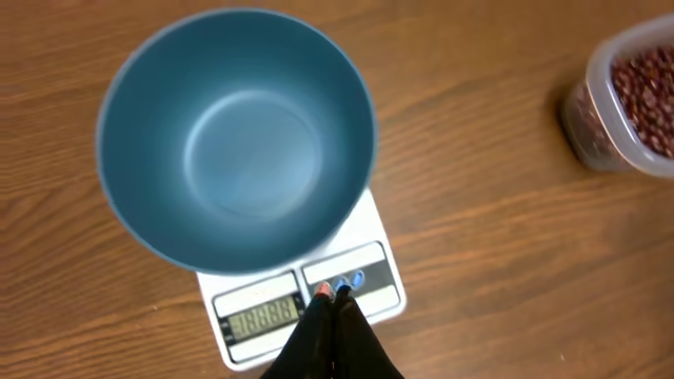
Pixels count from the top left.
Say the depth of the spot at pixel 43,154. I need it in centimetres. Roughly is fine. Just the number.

30

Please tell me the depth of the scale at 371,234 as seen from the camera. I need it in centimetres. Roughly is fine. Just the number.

28

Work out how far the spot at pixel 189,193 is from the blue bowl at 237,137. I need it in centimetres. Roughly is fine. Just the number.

6

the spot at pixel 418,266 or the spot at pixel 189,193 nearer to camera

spot at pixel 189,193

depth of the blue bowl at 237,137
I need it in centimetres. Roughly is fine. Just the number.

27

